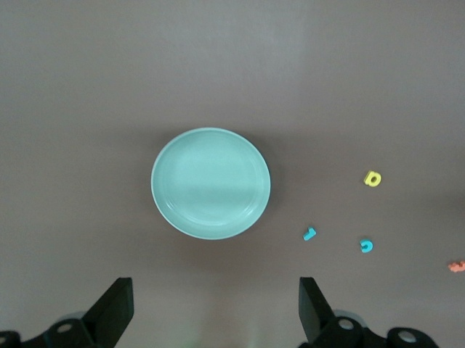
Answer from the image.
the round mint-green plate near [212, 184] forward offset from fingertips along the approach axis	0.33 m
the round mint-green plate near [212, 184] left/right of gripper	Left
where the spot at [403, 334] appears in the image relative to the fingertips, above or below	Below
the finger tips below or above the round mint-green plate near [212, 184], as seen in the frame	Below
